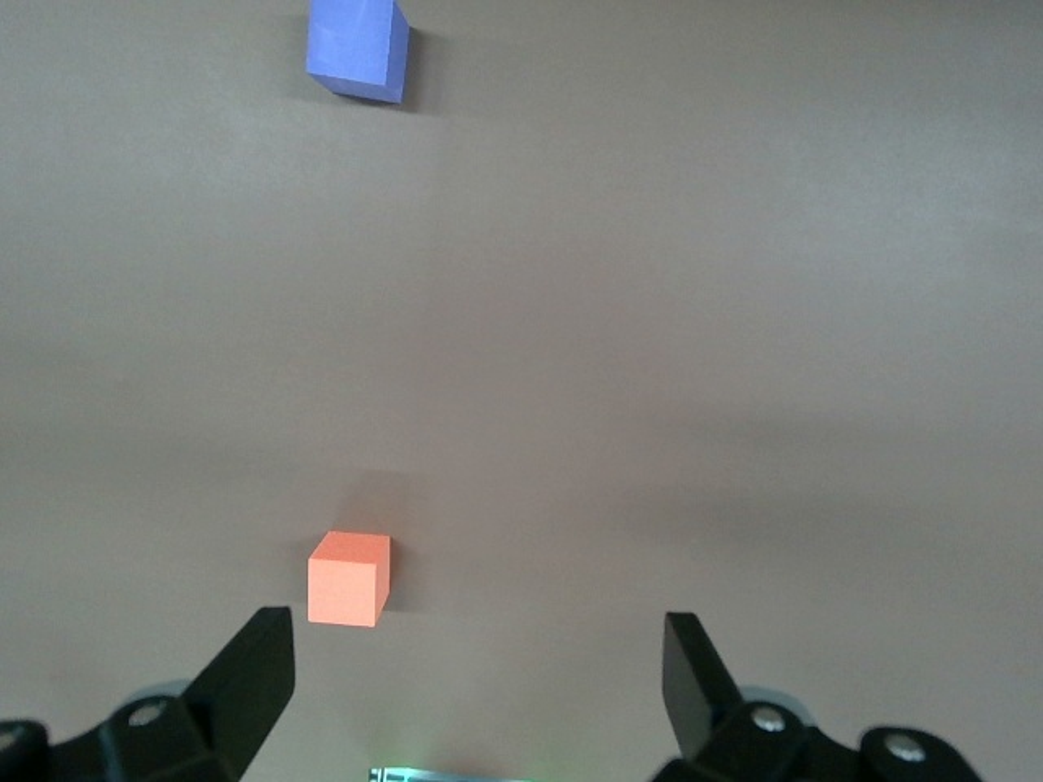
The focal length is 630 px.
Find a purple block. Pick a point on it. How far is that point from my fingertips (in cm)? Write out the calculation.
Where the fingertips would meet: pixel (484, 623), depth ~ 16.4 cm
Purple block: pixel (357, 51), depth ~ 46.0 cm
Forward = object depth - fingertip depth = 46.0 - 16.4 = 29.6 cm
Right of the fingertips ~ -11.3 cm
Down from the fingertips ~ -31.1 cm
Total distance = sqrt(forward**2 + right**2 + down**2) = sqrt(29.6**2 + (-11.3)**2 + (-31.1)**2) = 44.4 cm
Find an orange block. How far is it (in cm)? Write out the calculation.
Pixel: (351, 579)
Opposite edges: (346, 624), (351, 533)
Span in pixels = sqrt((351 - 346)**2 + (624 - 533)**2) = 91 px
Physical span ~ 8.2 cm
Distance from the camera = focal length * physical span / span in pixels = 630 * 8.2 / 91 = 56.8 cm
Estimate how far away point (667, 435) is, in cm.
58.9
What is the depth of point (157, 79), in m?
0.52
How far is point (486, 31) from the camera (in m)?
0.51
